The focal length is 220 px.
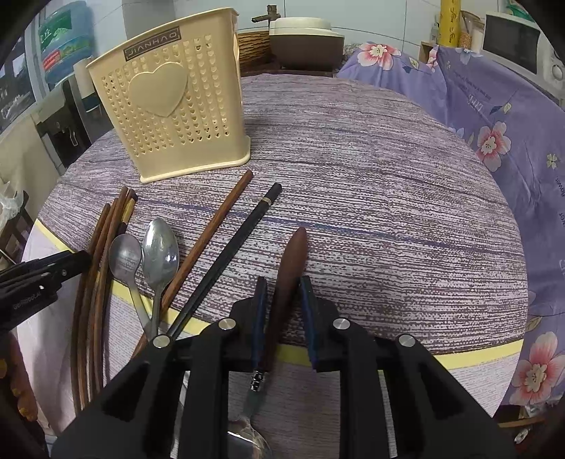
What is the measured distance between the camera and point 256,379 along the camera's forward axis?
94 mm

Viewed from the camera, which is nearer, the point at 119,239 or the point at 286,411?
the point at 286,411

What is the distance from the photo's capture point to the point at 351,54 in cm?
51.9

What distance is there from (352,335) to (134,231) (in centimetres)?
19.1

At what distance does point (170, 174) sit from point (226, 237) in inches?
4.53

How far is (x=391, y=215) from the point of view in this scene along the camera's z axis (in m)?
0.161

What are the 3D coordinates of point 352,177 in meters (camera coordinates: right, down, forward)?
(0.064, -0.047, 0.190)

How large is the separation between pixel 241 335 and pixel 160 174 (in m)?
0.205

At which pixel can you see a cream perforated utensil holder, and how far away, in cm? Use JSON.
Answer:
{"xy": [173, 106], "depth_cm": 14.9}

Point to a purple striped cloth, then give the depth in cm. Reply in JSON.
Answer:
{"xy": [388, 177], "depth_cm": 19.0}

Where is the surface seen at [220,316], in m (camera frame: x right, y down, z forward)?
(-0.038, 0.054, 0.120)

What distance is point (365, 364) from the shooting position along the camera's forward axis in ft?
0.178

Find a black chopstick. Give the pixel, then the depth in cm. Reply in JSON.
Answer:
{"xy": [233, 240], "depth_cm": 14.8}

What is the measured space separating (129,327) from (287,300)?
11.3 cm

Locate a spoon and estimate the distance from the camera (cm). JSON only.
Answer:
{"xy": [290, 265], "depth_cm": 13.2}

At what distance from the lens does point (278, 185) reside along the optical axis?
0.587ft

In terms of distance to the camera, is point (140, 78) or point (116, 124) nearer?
point (140, 78)

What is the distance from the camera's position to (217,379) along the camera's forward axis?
49mm

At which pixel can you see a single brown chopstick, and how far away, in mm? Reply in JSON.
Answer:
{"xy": [215, 226], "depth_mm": 160}

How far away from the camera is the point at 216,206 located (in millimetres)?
177

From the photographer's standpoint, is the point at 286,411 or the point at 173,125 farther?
the point at 173,125

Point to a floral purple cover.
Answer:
(512,124)

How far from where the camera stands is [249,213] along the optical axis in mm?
170
